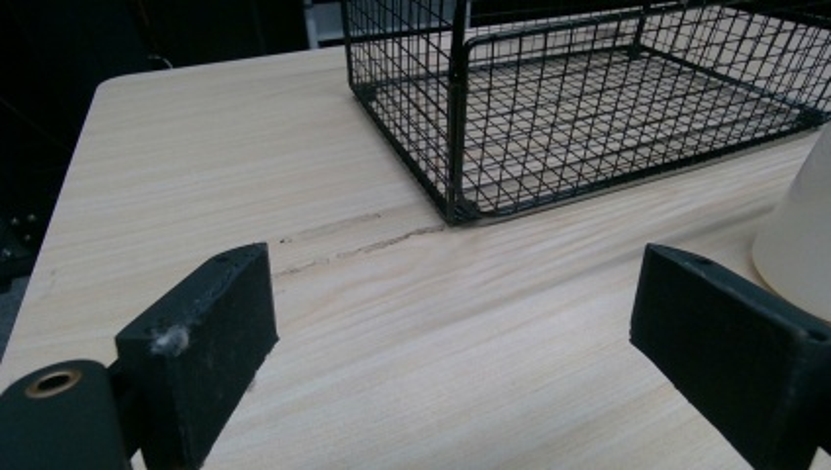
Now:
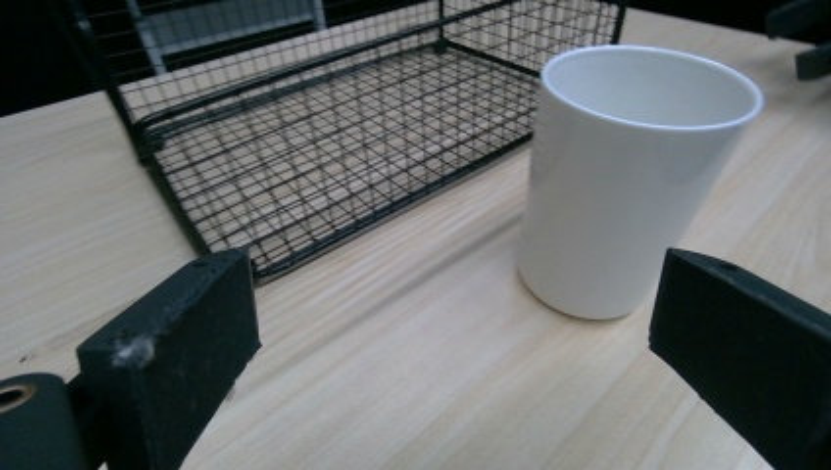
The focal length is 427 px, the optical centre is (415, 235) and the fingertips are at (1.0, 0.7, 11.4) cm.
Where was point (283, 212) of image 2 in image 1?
[498, 168]
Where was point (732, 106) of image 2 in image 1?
out of view
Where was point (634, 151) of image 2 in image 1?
out of view
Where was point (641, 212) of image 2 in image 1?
out of view
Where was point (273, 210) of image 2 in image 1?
[488, 164]
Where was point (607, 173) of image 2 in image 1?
out of view
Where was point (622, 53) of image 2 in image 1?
out of view
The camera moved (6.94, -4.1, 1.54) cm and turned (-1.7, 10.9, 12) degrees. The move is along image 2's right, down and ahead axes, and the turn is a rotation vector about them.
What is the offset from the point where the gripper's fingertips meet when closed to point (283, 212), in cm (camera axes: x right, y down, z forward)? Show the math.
Match in image 1: (498, 168)
Lens distortion: small
Without the rotation = (498, 168) rotated by (1.7, -10.9, -12) degrees = (400, 149)
Shift in x = 400 - 283 = 117 px
Pixels from centre = 400 - 415 = -15 px
Depth = (focal length * move right - pixels from centre * move ahead) / shift = (427 * 6.94 - (-15) * 1.54) / 117 = (2963.38 - (-23.1)) / 117 = 2986.48 / 117 = 25.5 cm
Right of the camera = (x - centre x) * depth / focal length = (283 - 415) * 25.5 / 427 = -7.9 cm
Down from the camera = (y - centre y) * depth / focal length = (212 - 235) * 25.5 / 427 = -1.4 cm
From the fingertips = (right, down, depth) - fingertips = (-7.9, -1.4, 25.5) - (1.0, 0.7, 11.4) = (-8.9, -2.1, 14.1) cm
Between the fingers? no
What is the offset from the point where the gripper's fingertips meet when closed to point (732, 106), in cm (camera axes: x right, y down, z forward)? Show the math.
Match in image 1: out of view, so can't triangulate
Depth ~ 15.3 cm
Right of the camera ~ 11.5 cm
Down from the camera ~ -4.7 cm
From the fingertips = (right, down, depth) - fingertips = (11.5, -4.7, 15.3) - (1.0, 0.7, 11.4) = (10.5, -5.4, 3.9) cm
Between the fingers? no
